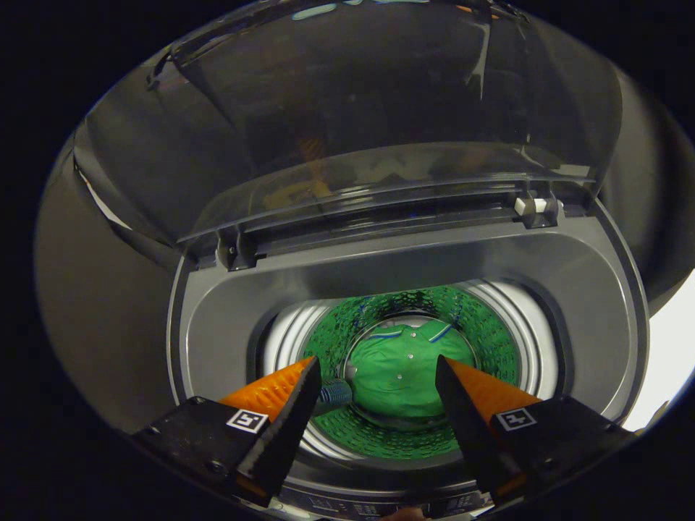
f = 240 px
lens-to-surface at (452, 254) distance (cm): 14.0
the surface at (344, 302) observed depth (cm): 22.5
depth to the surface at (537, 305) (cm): 14.4
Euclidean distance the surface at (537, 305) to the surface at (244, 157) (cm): 24.8
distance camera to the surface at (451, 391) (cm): 10.3
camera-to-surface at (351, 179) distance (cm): 13.7
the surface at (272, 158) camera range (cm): 12.7
